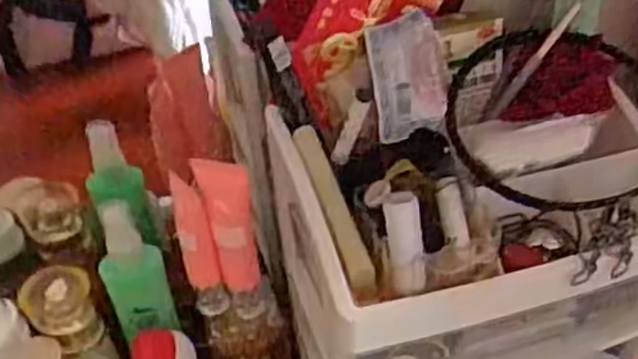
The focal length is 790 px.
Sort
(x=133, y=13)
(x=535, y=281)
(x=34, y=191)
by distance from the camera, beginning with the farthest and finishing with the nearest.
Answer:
(x=133, y=13) → (x=34, y=191) → (x=535, y=281)

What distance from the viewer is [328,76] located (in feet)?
1.67

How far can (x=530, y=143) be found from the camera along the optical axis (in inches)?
18.67

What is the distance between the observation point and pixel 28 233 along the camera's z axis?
64.0 centimetres

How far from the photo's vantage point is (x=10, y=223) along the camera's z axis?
629 millimetres

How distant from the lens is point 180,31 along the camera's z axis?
983 millimetres

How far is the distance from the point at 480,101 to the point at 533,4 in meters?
0.07

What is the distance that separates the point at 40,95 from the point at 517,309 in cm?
82.6

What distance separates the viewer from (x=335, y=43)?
515 millimetres

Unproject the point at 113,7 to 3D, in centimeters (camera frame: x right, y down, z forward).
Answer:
(-23.1, -19.5, 97.2)

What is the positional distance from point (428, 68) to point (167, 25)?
0.54 metres

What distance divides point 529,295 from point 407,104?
5.52 inches

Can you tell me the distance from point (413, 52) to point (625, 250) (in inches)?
7.00

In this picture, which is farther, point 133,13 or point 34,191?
point 133,13

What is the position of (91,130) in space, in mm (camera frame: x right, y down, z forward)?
(-166, -34, 617)

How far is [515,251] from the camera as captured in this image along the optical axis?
48.5 centimetres

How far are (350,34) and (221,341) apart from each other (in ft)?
0.77

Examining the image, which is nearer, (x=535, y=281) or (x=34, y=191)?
(x=535, y=281)

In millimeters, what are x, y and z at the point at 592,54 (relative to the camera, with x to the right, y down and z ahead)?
(175, -80, 498)

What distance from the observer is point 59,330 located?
0.56m

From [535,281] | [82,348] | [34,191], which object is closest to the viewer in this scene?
[535,281]

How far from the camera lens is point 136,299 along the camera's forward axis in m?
0.56
